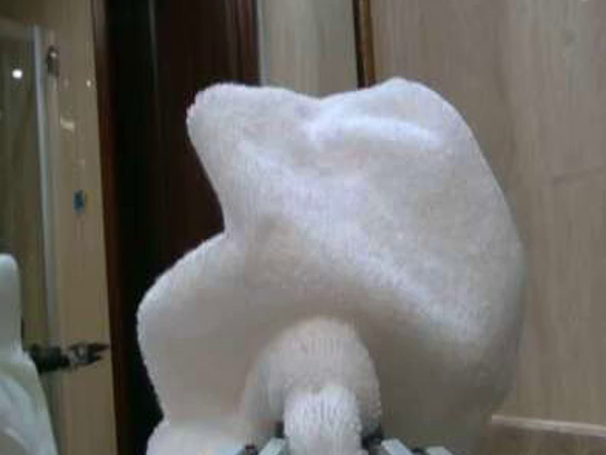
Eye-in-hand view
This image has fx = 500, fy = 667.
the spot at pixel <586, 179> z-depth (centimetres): 75
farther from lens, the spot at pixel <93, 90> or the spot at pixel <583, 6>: spot at pixel <93, 90>
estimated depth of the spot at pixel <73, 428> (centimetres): 175
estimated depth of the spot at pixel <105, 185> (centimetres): 162
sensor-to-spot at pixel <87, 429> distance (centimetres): 170
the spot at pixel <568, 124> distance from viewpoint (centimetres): 77
